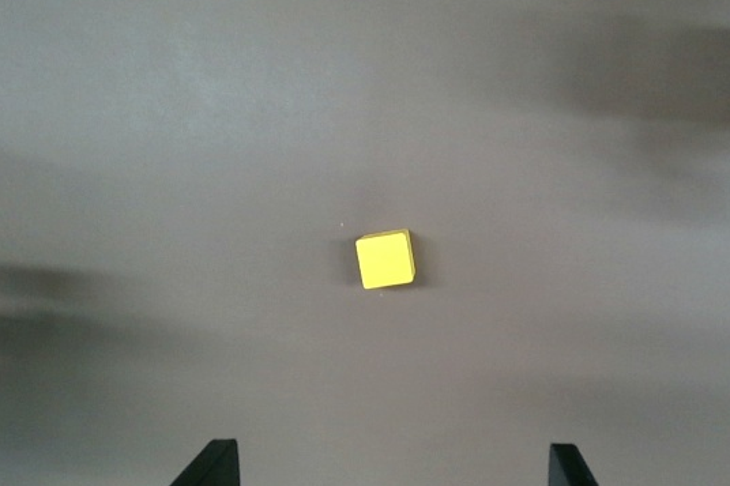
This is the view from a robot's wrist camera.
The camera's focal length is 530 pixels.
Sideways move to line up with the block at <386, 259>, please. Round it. Left by 3 cm
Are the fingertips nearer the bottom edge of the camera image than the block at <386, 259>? Yes
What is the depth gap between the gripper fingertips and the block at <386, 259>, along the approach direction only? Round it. 35 cm
